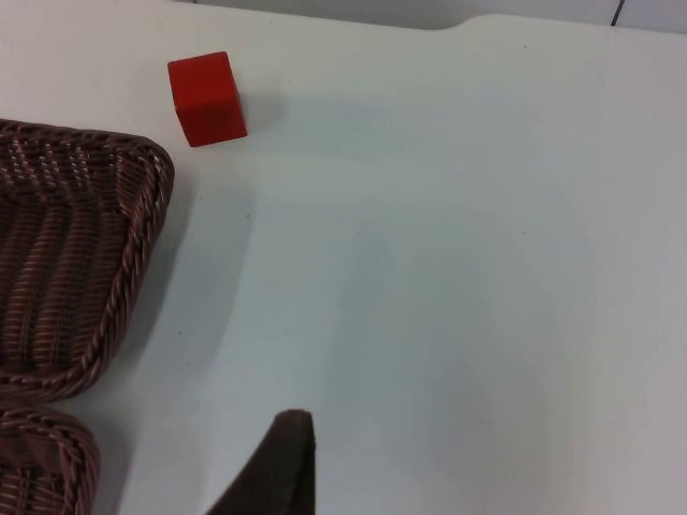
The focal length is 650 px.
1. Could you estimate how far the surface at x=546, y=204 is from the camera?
Roughly 51.0 centimeters from the viewpoint.
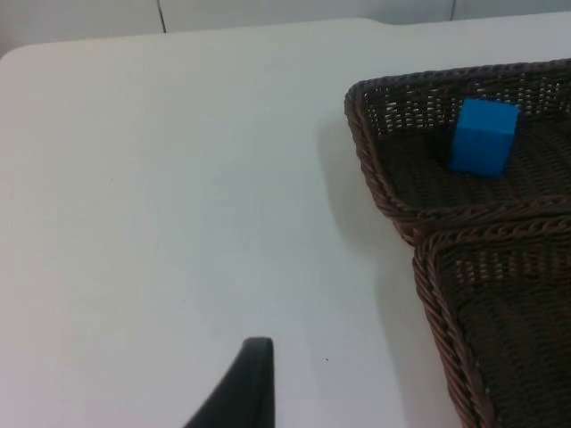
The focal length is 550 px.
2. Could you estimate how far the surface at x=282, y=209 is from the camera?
Roughly 52.7 centimeters from the viewpoint.
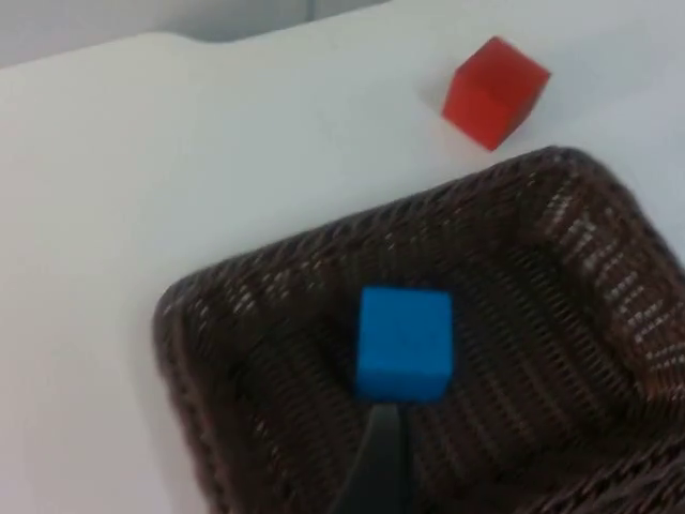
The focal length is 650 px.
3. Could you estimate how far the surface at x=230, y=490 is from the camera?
Roughly 30.7 centimeters from the viewpoint.
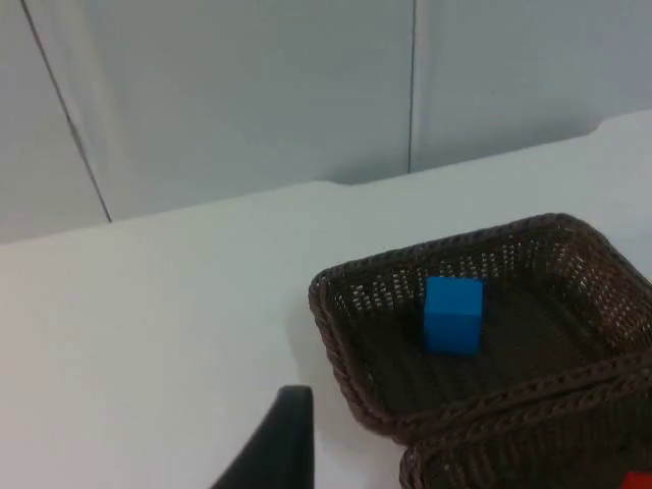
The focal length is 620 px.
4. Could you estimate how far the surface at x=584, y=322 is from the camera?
Roughly 59.8 centimeters from the viewpoint.
